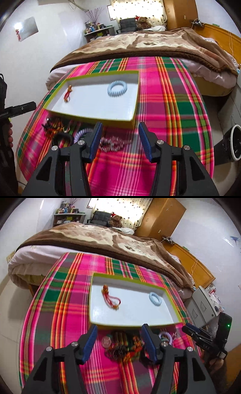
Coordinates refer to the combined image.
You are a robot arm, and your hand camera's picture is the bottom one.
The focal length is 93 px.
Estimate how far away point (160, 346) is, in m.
0.072
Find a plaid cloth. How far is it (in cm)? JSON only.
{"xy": [62, 303], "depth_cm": 18.1}
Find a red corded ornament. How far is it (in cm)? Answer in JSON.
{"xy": [111, 297], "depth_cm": 24.2}
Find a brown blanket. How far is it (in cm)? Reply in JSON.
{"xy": [105, 237], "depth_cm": 81.8}
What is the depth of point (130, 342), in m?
0.187
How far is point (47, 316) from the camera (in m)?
0.148
